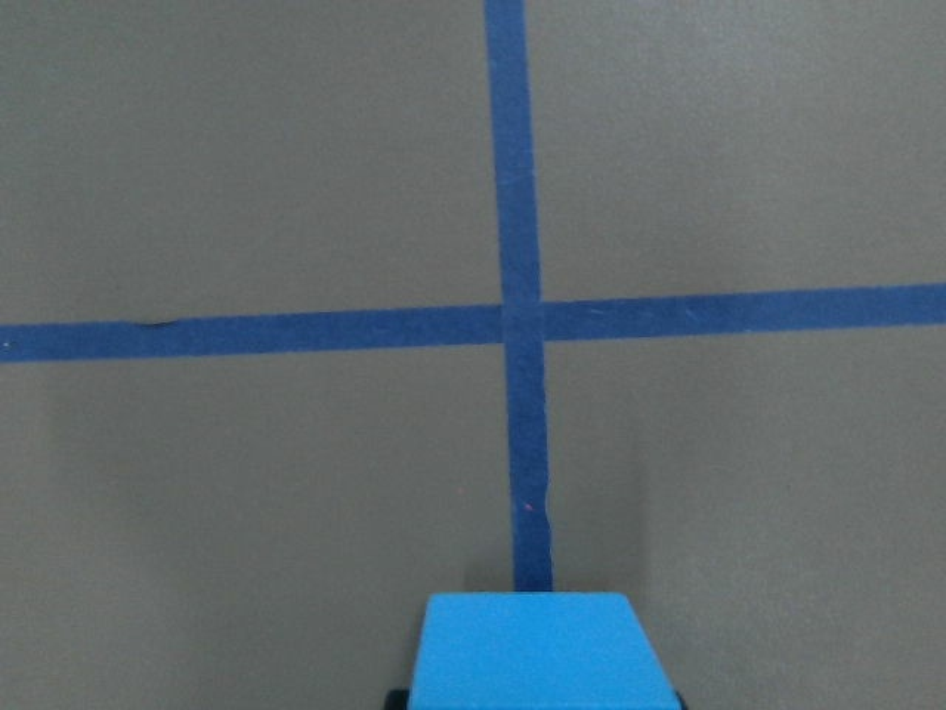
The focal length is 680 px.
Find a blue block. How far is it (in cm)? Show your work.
Pixel: (559, 650)
Opposite edges: (420, 651), (652, 651)
Size in pixels = 652 - 420 = 232 px
Actual size: about 4.7 cm
Depth = focal length * actual size / size in pixels = 680 * 4.7 / 232 = 13.8 cm
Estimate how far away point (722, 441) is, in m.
0.17
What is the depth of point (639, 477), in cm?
17.3
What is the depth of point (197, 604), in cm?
18.1
